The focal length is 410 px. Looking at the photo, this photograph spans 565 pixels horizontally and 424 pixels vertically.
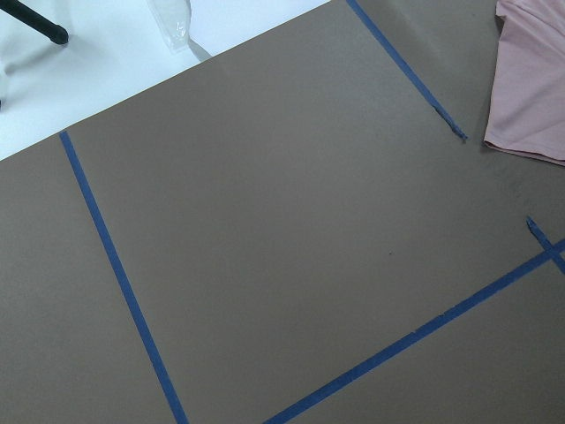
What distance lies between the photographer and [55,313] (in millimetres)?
428

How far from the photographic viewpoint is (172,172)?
0.473m

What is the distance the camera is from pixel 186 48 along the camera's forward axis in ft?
2.145

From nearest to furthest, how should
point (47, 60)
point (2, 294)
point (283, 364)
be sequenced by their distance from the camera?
point (283, 364) → point (2, 294) → point (47, 60)

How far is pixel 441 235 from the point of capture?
0.434 metres

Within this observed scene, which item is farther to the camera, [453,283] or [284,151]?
[284,151]

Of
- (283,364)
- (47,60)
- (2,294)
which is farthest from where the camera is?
(47,60)

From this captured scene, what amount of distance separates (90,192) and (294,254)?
24.5cm

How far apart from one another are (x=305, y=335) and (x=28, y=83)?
0.588 meters

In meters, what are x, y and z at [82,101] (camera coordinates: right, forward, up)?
(-0.309, 0.632, 0.175)

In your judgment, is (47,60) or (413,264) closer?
(413,264)

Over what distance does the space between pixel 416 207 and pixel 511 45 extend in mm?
250

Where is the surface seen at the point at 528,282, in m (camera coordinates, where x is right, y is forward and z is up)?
(0.248, 0.413, -0.068)

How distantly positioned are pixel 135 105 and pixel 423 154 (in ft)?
1.142

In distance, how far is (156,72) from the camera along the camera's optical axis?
2.107 feet

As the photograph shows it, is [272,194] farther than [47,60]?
No

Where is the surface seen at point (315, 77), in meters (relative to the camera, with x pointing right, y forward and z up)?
(0.040, 0.504, 0.168)

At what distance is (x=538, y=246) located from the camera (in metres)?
0.424

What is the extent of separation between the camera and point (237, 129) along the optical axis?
48.6 centimetres

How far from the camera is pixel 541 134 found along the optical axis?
46.3 centimetres

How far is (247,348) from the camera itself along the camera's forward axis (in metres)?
0.407

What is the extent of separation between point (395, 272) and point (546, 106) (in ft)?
0.889

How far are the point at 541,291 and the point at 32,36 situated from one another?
0.815 metres
